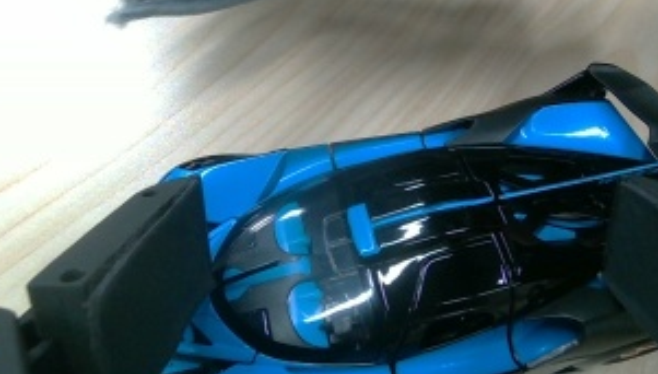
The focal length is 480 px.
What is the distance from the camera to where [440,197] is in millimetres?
99

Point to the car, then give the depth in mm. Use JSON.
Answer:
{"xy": [412, 278], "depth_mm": 93}

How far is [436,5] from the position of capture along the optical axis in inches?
7.54

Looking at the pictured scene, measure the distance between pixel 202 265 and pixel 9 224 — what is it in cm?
8.0

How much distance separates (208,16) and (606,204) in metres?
0.155

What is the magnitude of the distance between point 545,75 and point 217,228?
131 mm

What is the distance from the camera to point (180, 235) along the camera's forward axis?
0.080 m

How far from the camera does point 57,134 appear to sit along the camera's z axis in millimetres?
153

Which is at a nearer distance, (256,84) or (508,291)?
(508,291)

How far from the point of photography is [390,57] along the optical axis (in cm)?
17.3

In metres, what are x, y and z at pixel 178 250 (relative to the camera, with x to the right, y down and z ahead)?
(-0.024, 0.010, 0.079)

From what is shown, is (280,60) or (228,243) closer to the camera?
(228,243)

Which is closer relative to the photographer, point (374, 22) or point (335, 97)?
point (335, 97)

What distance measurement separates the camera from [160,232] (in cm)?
7.4

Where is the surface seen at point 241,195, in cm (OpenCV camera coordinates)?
(-2.0, 0.2, 11.3)

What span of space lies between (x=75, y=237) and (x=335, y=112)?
3.32 inches

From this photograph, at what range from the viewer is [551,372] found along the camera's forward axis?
10.0 centimetres

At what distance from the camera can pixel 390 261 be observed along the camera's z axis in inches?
3.71
